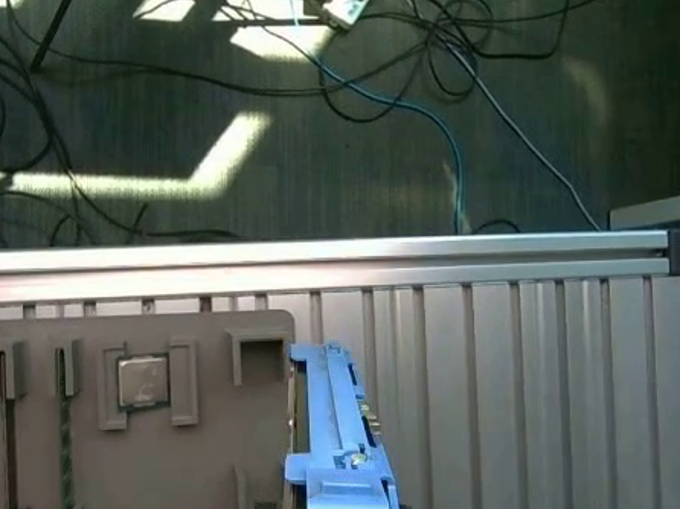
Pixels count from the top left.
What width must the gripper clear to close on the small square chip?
It measures about 33 millimetres.
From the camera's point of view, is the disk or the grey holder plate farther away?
That would be the grey holder plate.
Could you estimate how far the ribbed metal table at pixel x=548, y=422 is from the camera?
Its depth is about 476 millimetres.
